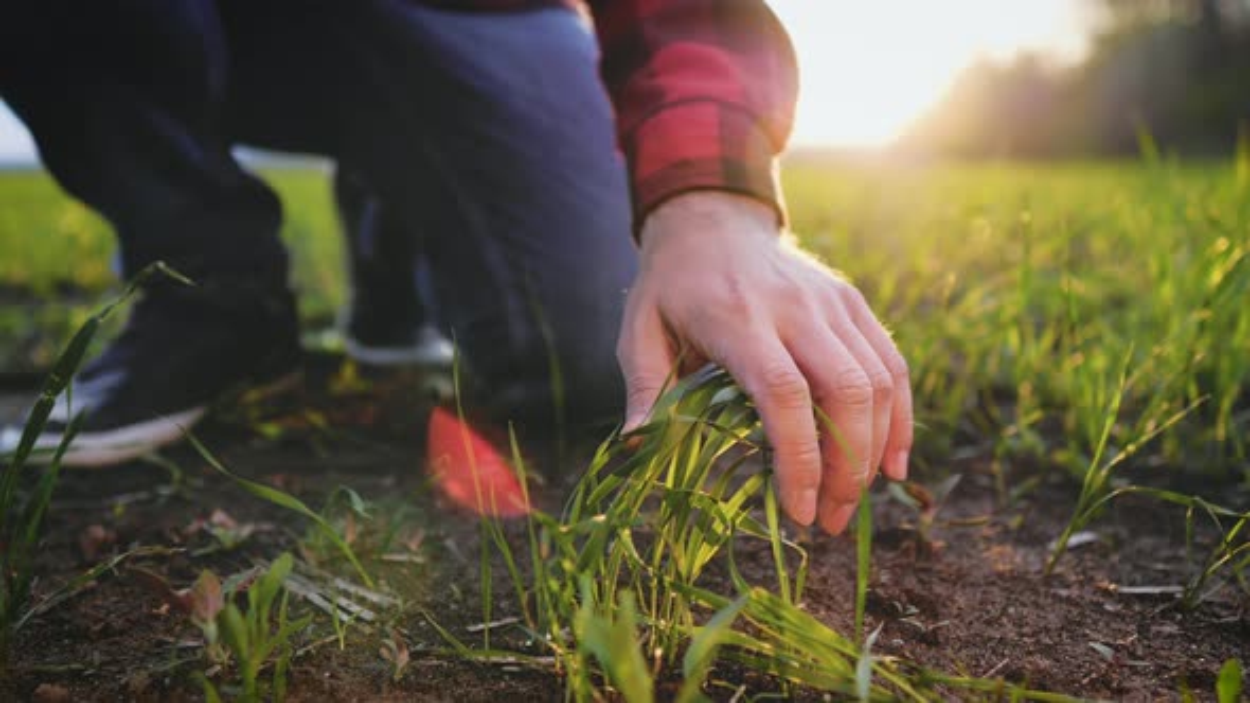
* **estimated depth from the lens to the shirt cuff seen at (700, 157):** 0.664 m
